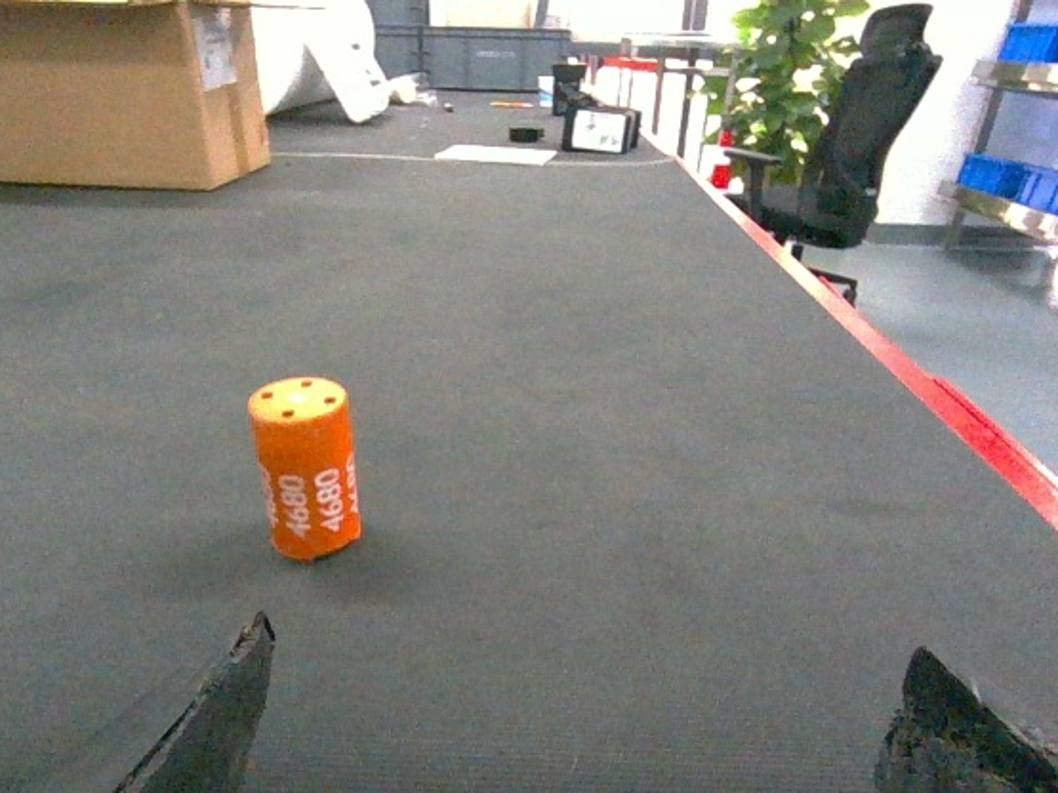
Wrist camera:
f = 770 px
Compute the depth of the orange cap in camera coordinates. (Unit: m) Number only.
=> 0.346
Determine whether the orange cap is wider than 0.019 m. Yes or no?
=> yes
From the image, estimate how long the orange cap really is. (Unit: m) Number only.
=> 0.088
